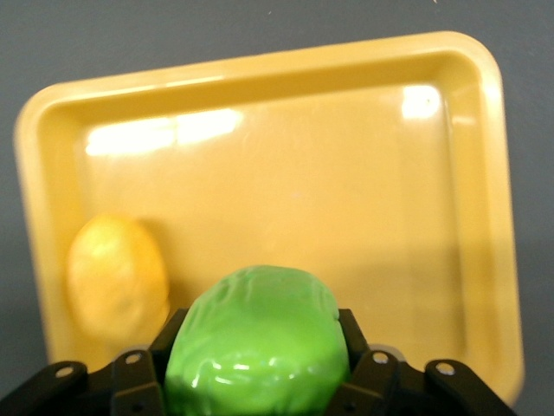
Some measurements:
- distance camera to the yellow-orange tray at (468, 216): 23.9 cm
- distance the potato at (114, 276) to the surface at (389, 326): 20.0 cm
- camera proximity the glossy green apple at (254, 339) vs the potato at (114, 276): the glossy green apple
- range to the surface at (389, 326): 25.5 cm
- the surface at (106, 168) depth from viewpoint: 25.5 cm
